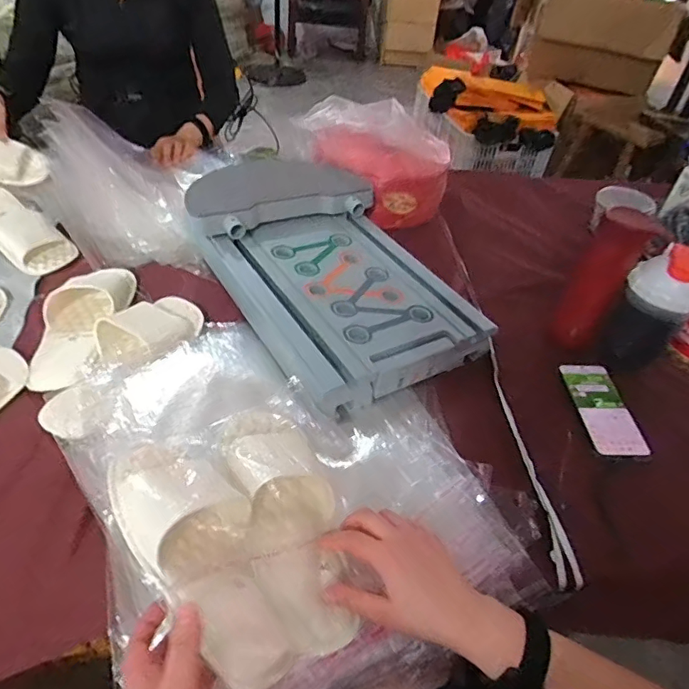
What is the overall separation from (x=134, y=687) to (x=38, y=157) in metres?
1.03

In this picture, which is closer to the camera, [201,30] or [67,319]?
[67,319]

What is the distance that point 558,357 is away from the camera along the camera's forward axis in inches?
30.44

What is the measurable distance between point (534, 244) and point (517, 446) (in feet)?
1.88

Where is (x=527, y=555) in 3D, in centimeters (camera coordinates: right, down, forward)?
(19.3, 22.3, 53.0)

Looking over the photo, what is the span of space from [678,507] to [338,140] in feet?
2.69

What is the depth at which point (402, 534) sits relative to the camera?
47.1 cm

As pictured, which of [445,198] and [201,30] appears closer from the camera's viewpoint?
[445,198]

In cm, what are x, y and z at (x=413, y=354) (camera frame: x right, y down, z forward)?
(9.5, 1.3, 68.9)

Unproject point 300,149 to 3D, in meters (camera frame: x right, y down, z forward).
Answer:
(-0.093, -0.407, 1.047)

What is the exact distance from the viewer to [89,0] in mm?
1165

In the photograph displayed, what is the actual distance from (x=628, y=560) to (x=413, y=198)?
0.72m

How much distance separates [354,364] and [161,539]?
304 mm

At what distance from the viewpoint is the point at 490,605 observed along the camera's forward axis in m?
0.43

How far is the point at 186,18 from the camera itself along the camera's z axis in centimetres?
125.1

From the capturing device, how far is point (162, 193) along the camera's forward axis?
922mm

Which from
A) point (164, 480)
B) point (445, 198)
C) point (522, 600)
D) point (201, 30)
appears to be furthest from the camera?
point (201, 30)

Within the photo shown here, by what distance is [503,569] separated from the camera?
0.51m

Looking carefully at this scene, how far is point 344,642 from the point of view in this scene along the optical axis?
0.44m

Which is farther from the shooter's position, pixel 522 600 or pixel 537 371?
pixel 537 371

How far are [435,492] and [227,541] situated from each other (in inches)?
8.97

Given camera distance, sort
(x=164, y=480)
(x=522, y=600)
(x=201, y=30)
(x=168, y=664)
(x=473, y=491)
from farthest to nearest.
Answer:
(x=201, y=30), (x=473, y=491), (x=522, y=600), (x=164, y=480), (x=168, y=664)

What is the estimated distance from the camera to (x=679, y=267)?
0.67 m
